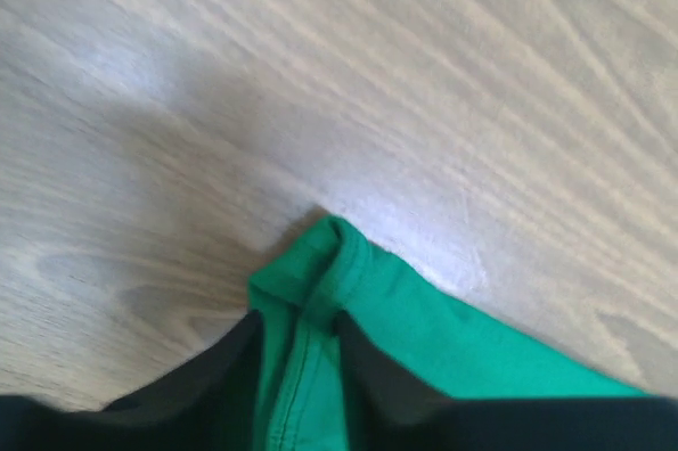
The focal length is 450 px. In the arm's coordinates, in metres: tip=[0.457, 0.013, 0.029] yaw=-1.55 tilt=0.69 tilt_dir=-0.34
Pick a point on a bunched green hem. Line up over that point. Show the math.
Bunched green hem: at (303, 363)
Spot straight below the gripper: (291, 304)
Error right in the picture ~ 0.004 m
Error up in the picture ~ -0.023 m
Picture right, in the arm's axes = (cos(yaw), sin(yaw)) = (cos(-1.55), sin(-1.55)) = (0.021, -1.000)
Picture up, in the arm's axes = (-sin(yaw), cos(yaw)) = (1.000, 0.021)
Move = error right * picture right + error up * picture up = 0.004 * (0.021, -1.000) + (-0.023) * (1.000, 0.021) = (-0.023, -0.004) m
Target = tip + move = (0.457, 0.013) + (-0.023, -0.004) = (0.434, 0.009) m
Distance to move = sqrt((-0.023)**2 + (-0.004)**2) = 0.023 m
Lined up before moving (within 0.02 m)? 0.023 >= 0.02, so no
